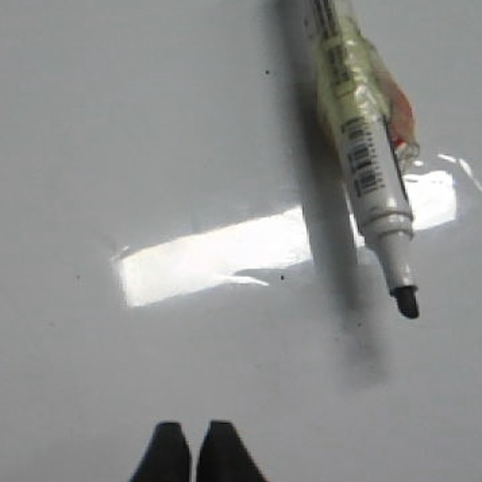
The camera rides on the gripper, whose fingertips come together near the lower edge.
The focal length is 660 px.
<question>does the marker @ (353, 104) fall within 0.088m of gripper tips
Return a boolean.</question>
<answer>false</answer>
